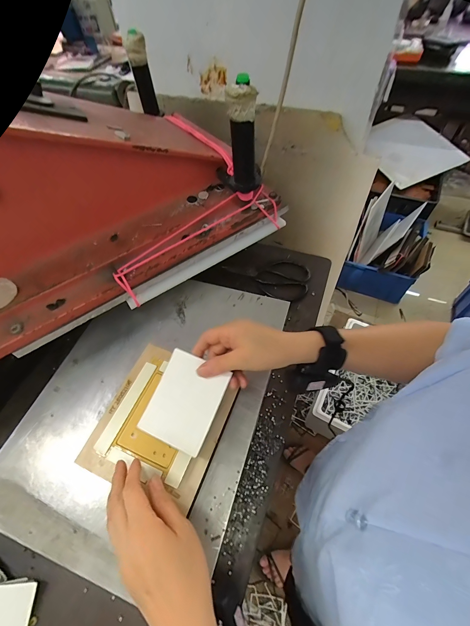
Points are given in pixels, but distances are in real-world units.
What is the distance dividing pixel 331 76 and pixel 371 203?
1307 mm

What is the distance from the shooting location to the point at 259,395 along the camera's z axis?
41.0 cm

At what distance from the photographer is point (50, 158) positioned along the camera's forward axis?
355 millimetres

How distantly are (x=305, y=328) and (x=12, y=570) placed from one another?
0.513 meters

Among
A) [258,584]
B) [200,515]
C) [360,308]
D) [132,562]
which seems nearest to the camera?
[132,562]

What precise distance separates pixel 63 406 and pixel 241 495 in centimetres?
28.1

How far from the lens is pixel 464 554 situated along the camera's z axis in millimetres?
171

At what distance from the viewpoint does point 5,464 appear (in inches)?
14.72

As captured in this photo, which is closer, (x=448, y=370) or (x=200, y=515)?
(x=448, y=370)

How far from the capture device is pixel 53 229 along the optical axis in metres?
0.407

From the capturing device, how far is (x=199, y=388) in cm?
36.1

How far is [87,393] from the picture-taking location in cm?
42.6

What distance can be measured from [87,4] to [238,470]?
2557 millimetres

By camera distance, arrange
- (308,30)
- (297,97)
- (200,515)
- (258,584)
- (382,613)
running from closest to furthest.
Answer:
(382,613)
(200,515)
(308,30)
(297,97)
(258,584)

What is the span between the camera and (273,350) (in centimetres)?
33.7

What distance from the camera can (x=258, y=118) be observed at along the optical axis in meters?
0.626

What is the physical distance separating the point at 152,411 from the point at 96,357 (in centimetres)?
16.6

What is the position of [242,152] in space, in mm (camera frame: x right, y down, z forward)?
(11, -226, 399)

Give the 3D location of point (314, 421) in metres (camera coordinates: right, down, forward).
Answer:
(0.347, 0.475, 1.241)

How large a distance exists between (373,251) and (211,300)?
185.9 cm

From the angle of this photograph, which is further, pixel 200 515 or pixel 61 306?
pixel 61 306

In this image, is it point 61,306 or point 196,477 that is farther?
point 61,306

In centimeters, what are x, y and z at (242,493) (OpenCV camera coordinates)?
(1.0, 23.3, 36.7)
